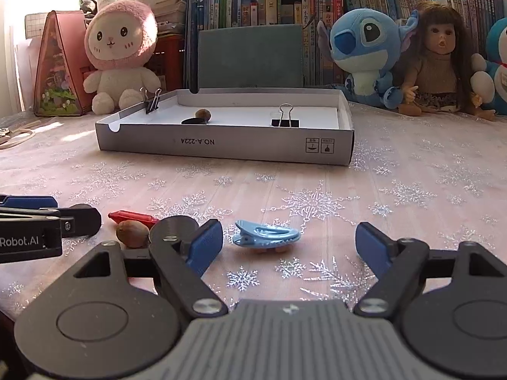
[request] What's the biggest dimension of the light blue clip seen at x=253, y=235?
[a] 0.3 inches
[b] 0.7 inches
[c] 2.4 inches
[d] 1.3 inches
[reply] d
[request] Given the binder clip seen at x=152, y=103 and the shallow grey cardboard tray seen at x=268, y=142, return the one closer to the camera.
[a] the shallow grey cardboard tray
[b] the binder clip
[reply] a
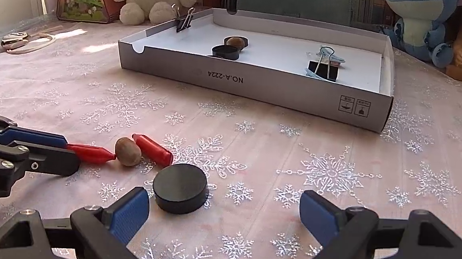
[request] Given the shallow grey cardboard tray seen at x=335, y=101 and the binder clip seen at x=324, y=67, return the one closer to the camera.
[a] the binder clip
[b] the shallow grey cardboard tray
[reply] b
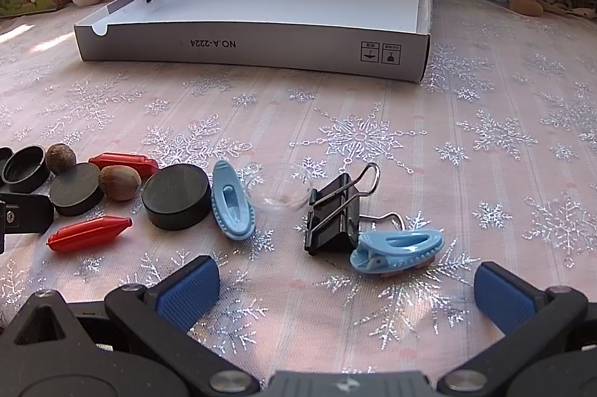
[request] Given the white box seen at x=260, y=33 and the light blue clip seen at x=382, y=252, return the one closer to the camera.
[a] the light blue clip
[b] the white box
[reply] a
